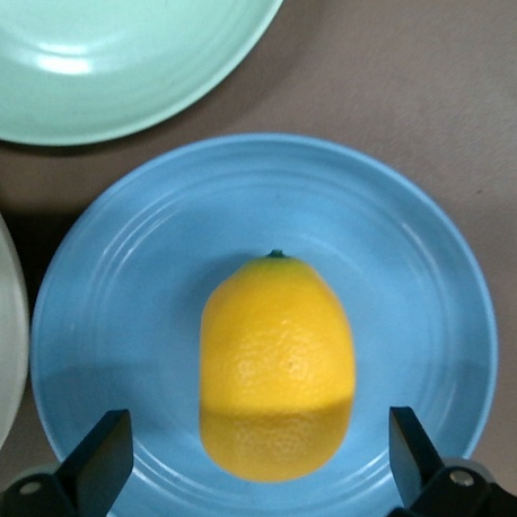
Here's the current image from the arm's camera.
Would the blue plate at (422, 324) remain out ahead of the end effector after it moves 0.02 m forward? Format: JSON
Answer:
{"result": true}
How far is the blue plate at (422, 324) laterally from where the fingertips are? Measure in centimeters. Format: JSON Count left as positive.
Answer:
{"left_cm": -7.1}
